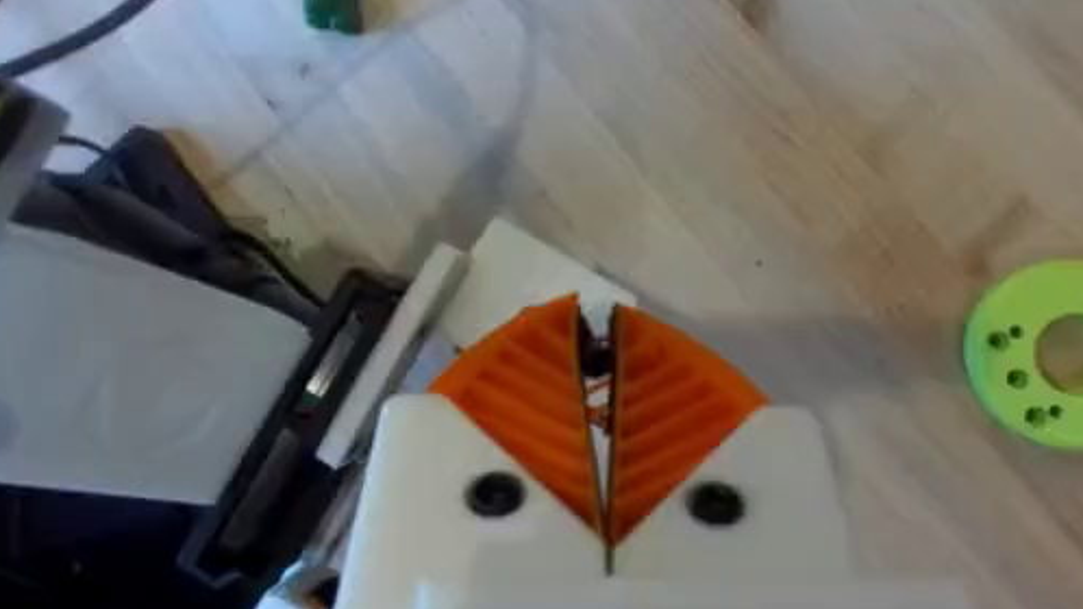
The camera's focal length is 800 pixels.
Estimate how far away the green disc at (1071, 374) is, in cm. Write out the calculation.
Physical span: about 8.6 cm
Opposite edges: (1071, 262), (1071, 449)
Apparent span = 449 - 262 = 187 px
Distance = focal length * physical span / apparent span = 800 * 8.6 / 187 = 36.8 cm
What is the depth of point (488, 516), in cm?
13.4
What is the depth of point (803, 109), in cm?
40.2
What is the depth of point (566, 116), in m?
0.418
